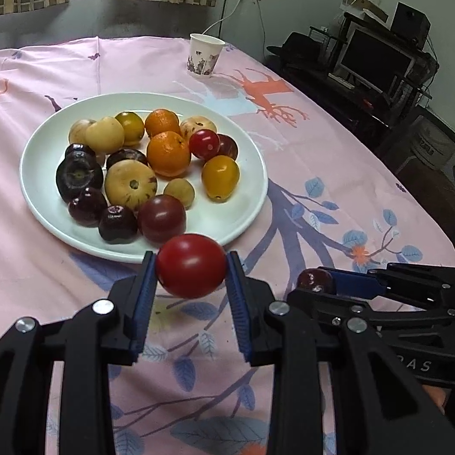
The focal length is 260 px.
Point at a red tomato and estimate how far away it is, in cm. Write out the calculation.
Pixel: (191, 262)
Endpoints: (155, 266), (226, 266)
Apparent size = 226 - 155 = 71 px
Physical size ≈ 3.2 cm
Distance from the camera = focal length × physical size / apparent size = 260 × 3.2 / 71 = 11.7 cm
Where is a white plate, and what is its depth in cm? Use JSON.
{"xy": [219, 221], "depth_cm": 24.5}
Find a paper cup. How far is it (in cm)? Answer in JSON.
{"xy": [205, 49], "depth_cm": 45.8}
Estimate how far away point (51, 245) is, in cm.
20.0
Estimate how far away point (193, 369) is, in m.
0.152
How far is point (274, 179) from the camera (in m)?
0.314
